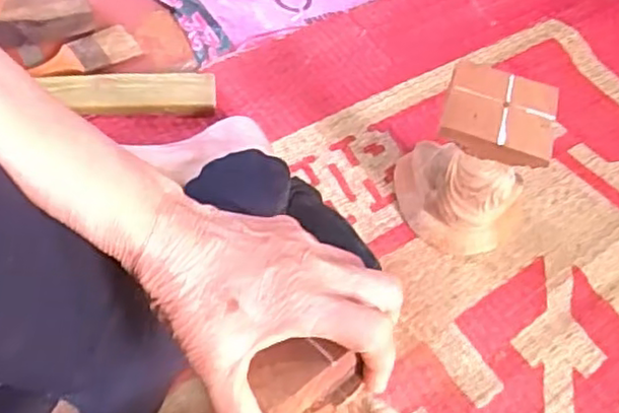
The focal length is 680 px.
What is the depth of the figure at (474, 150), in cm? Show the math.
Opposite edges: (528, 78), (427, 243)
Actual size ~ 15.7 cm
Size in the image = sqrt((528 - 427)**2 + (243 - 78)**2) = 193 px
Distance = focal length * actual size / size in the image = 680 * 15.7 / 193 = 55.3 cm
